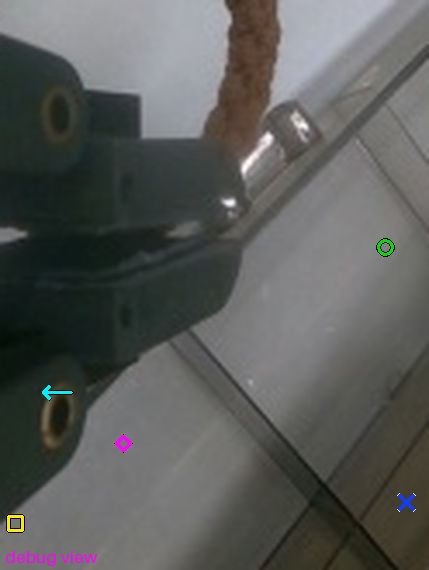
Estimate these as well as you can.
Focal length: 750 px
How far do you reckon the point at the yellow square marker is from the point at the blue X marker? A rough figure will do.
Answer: roughly 8 centimeters
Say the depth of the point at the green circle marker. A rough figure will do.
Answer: The camera is 20 centimeters from the point at the green circle marker.
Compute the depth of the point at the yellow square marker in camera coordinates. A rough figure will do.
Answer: Close to 16 centimeters.
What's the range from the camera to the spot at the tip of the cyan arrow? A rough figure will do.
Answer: About 7 centimeters.
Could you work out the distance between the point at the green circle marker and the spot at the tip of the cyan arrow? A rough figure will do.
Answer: 14 centimeters
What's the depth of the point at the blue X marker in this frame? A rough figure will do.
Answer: 18 centimeters from the camera.
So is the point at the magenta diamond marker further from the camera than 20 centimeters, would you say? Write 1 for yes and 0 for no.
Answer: 0
